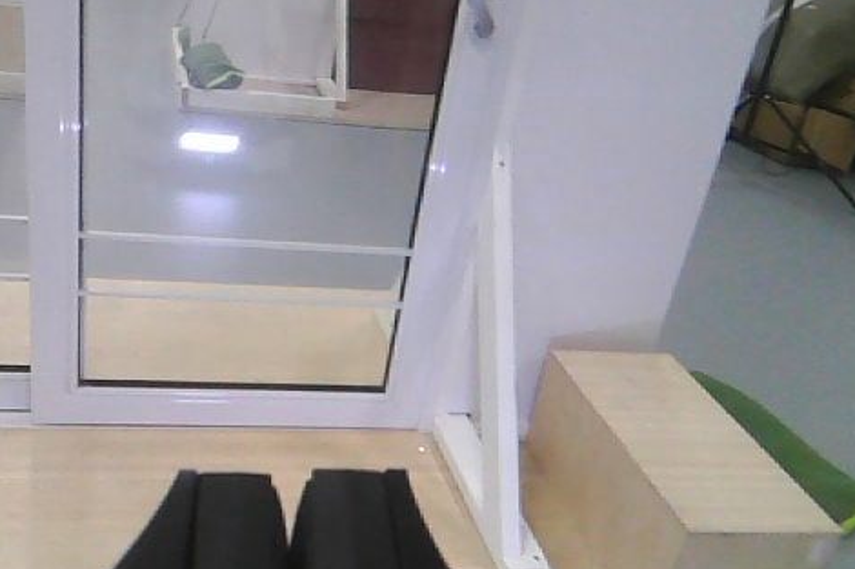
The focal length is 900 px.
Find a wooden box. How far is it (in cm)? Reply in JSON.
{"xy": [714, 548], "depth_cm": 126.2}
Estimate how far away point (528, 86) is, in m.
1.475
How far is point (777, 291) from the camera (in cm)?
263.2
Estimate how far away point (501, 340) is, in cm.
147.0
